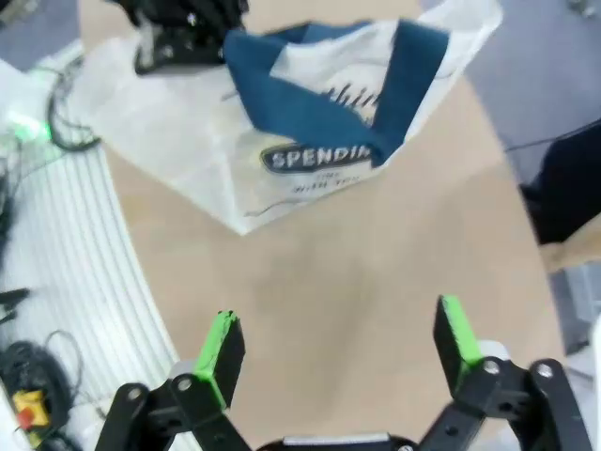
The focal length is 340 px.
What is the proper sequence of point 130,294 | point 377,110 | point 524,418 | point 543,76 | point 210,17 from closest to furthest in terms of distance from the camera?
point 524,418 → point 210,17 → point 377,110 → point 130,294 → point 543,76

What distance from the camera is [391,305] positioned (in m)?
0.47

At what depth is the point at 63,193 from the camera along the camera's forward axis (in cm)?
61.4

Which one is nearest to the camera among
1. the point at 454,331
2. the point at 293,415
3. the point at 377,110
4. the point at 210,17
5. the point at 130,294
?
the point at 454,331

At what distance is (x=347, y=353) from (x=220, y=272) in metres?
0.22

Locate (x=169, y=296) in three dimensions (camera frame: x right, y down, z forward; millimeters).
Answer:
(-193, 94, 467)

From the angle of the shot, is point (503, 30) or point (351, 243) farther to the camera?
point (503, 30)

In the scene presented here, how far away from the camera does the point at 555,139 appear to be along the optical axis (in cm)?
142.8

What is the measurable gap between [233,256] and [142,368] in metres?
0.35

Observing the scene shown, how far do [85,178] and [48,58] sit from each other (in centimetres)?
37.6

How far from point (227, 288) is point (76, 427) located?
0.58 m

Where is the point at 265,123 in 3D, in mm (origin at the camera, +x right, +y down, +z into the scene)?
(-23, -69, 210)

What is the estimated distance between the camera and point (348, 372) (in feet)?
1.53

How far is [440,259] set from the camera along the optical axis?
479 mm

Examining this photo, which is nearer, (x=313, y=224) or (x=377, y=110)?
(x=377, y=110)

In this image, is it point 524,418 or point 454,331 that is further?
point 454,331

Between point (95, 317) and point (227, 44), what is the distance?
63.7cm

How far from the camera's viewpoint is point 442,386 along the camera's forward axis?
1.542ft

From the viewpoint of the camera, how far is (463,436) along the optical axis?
0.219 ft

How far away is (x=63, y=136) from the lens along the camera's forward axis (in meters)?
0.61

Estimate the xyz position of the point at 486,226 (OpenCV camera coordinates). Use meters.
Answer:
(0.293, -0.008, 0.484)

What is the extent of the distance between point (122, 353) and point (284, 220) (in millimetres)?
448

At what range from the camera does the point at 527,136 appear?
1420mm
